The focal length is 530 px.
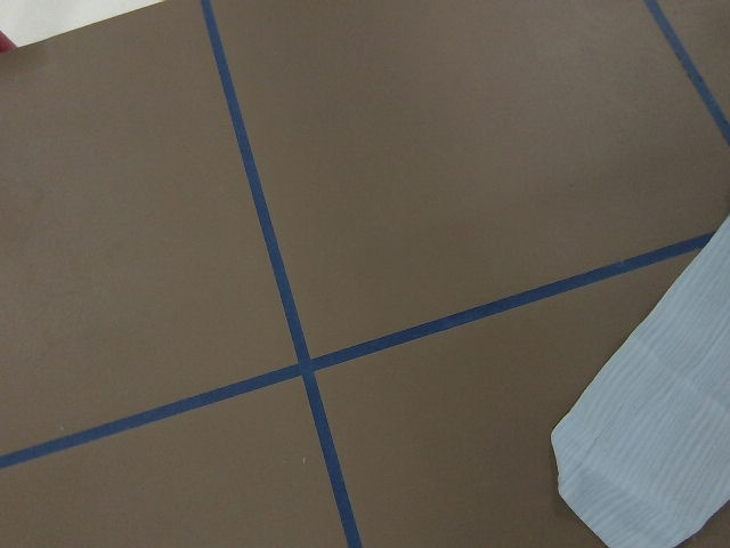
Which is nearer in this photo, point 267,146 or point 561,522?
point 561,522

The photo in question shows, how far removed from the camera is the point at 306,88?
0.472m

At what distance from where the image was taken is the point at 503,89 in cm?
46.1

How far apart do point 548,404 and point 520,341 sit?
0.164 ft

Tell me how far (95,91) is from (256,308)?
25.8cm

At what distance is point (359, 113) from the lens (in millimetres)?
463

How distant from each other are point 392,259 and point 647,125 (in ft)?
0.798

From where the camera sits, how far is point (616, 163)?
0.438 meters

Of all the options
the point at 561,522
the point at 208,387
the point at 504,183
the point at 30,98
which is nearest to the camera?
the point at 561,522

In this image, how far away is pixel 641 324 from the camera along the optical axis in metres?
0.405

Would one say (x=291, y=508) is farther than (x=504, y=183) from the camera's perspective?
No

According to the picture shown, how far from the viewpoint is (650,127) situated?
444mm

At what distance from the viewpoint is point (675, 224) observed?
0.423 meters

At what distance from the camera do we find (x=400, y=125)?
1.503 feet

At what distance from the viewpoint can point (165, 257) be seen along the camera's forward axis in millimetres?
441

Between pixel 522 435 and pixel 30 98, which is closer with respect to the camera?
pixel 522 435

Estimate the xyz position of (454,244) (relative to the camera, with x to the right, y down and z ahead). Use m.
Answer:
(0.072, -0.026, 0.429)

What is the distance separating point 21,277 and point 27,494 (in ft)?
0.569

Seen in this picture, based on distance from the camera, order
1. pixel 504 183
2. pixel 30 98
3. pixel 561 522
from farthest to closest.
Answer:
pixel 30 98, pixel 504 183, pixel 561 522

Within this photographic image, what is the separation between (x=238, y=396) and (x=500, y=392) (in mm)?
199

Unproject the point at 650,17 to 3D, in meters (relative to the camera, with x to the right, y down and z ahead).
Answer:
(0.254, -0.231, 0.469)

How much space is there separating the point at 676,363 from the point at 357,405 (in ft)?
0.788

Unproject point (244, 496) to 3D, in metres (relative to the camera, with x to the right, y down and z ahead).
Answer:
(-0.089, 0.162, 0.392)
